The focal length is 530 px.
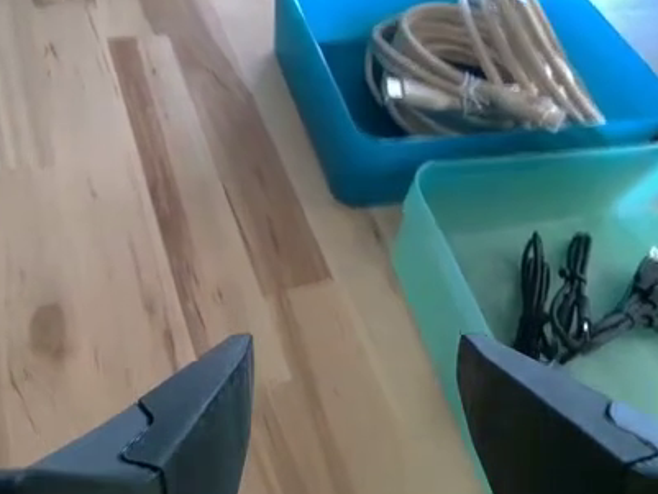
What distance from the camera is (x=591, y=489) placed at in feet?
0.21

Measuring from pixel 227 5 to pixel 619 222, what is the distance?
34.7 centimetres

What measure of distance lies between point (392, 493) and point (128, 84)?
0.30 meters

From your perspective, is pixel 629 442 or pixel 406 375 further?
pixel 406 375

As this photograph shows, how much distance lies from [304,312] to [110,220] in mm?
122

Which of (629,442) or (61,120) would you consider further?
(61,120)

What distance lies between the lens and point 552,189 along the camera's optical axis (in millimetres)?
343

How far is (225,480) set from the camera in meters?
0.08

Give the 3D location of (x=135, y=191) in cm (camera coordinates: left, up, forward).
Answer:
(11.6, 3.3, 31.4)

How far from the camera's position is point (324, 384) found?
0.27 metres

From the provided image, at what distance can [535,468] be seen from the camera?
77mm

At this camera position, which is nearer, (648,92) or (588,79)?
(648,92)

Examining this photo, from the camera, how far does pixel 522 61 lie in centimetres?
35.5

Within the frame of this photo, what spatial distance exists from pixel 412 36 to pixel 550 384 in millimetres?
335

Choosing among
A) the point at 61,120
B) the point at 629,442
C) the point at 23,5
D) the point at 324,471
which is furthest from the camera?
the point at 23,5

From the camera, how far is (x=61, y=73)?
353mm

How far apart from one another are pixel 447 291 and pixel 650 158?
0.636 feet

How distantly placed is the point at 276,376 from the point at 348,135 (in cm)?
13.6

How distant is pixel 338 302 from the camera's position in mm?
303

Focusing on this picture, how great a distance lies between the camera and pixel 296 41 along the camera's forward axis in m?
0.35

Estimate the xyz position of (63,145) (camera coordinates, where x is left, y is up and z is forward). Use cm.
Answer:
(16.3, 6.2, 32.1)

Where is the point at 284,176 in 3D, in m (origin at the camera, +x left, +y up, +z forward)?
(0.029, 0.046, 0.347)

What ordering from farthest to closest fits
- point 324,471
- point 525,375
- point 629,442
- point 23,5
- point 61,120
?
1. point 23,5
2. point 61,120
3. point 324,471
4. point 525,375
5. point 629,442
